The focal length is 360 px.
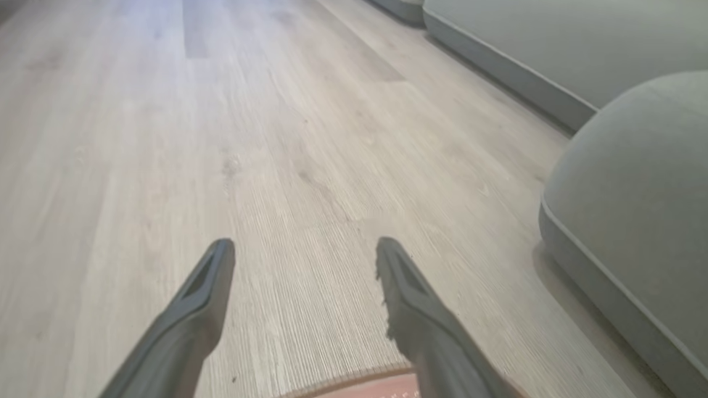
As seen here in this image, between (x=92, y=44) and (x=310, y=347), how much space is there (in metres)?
1.50

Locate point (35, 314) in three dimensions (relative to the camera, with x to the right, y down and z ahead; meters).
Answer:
(-0.492, 0.180, 0.481)

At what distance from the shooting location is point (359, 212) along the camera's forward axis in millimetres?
748

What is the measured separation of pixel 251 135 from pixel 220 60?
1.808 ft

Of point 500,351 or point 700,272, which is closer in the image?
point 700,272

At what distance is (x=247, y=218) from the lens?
0.69 metres

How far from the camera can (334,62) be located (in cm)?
137.0

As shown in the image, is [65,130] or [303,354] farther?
[65,130]

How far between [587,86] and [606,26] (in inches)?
5.77

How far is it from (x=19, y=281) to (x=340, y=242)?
1.826 ft

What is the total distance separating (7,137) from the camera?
2.611 feet

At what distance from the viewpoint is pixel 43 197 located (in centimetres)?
66.2

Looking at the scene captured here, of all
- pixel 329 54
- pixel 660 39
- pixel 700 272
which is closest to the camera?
pixel 700 272

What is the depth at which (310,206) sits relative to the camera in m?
0.74

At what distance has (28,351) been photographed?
17.39 inches

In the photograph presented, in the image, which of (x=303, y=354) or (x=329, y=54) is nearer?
(x=303, y=354)

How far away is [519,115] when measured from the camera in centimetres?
115.9

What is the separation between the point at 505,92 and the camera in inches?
50.80

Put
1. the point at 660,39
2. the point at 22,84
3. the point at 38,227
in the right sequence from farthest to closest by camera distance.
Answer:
the point at 22,84 → the point at 660,39 → the point at 38,227

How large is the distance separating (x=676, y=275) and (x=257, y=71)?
3.982 feet

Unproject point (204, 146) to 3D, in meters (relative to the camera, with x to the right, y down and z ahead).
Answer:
(-0.379, -0.132, 0.859)

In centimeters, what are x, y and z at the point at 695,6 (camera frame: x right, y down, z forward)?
(79.4, -45.0, 86.8)

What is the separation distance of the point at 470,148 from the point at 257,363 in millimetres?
760
